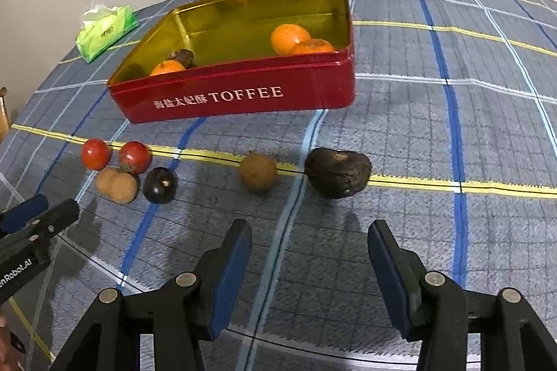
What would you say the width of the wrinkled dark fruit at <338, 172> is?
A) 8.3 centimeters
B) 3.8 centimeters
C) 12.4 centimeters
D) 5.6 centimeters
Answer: B
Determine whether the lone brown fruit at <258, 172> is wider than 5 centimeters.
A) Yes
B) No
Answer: B
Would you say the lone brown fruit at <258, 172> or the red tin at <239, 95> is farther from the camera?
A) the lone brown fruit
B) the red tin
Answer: B
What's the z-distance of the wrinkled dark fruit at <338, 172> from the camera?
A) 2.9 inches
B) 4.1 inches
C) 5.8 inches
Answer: C
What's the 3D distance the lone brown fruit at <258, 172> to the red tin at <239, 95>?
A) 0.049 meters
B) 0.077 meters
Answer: B
